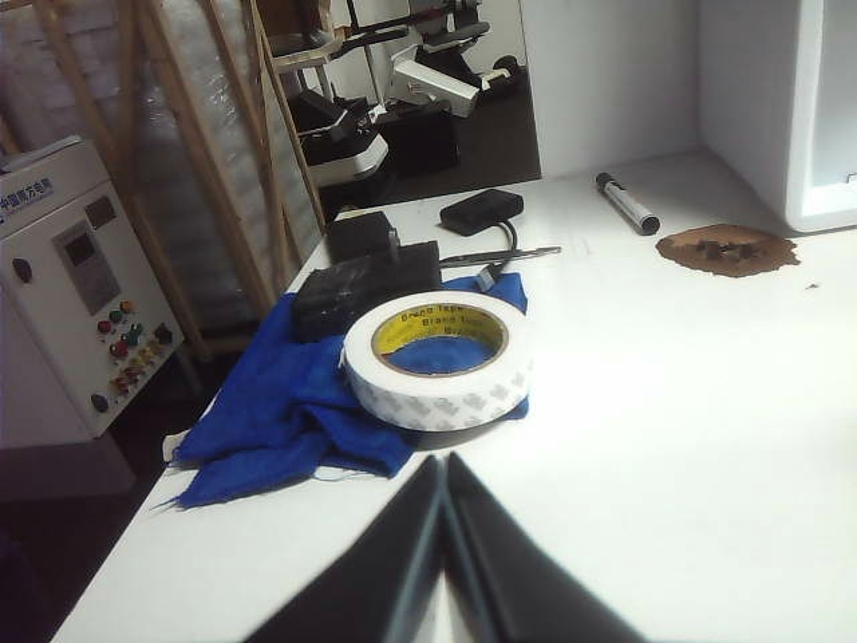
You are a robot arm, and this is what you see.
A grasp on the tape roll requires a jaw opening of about 10.6 cm.
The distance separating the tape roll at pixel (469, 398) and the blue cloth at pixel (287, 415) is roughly 13.0 cm.
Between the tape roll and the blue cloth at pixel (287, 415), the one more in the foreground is the tape roll.
